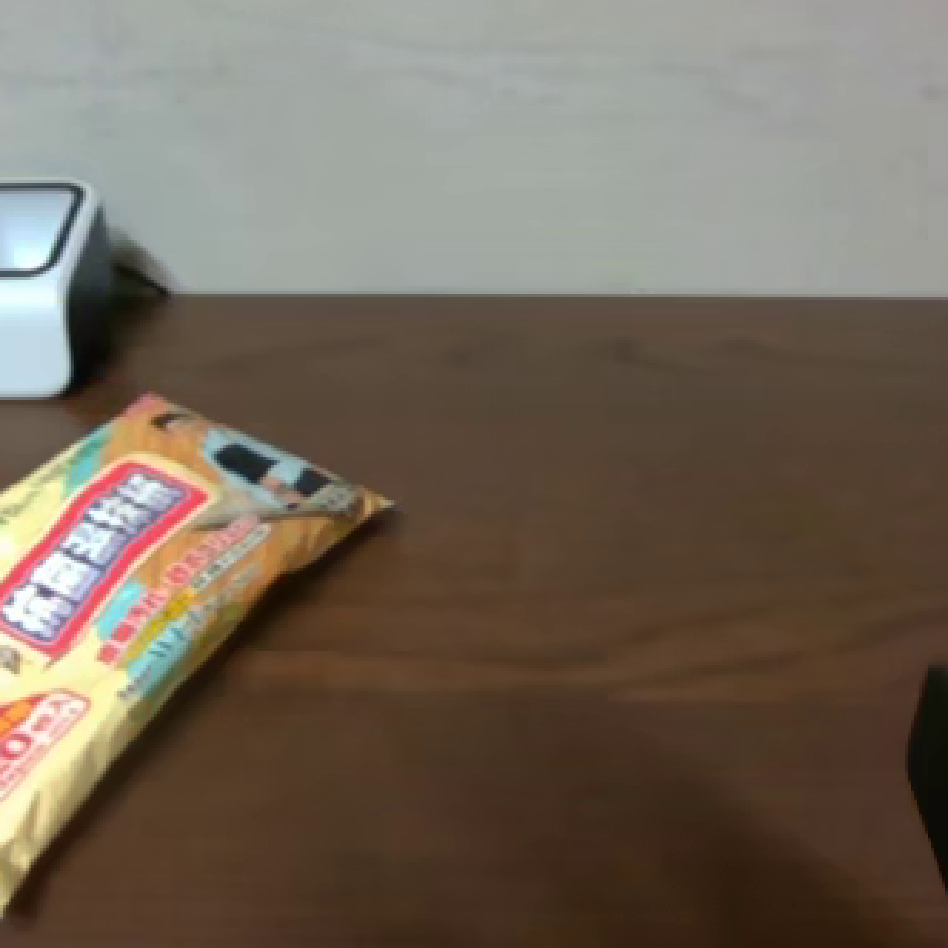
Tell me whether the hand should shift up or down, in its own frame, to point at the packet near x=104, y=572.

Down.

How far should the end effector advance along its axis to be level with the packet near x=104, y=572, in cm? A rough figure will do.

19cm forward.

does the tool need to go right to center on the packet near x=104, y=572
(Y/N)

N.

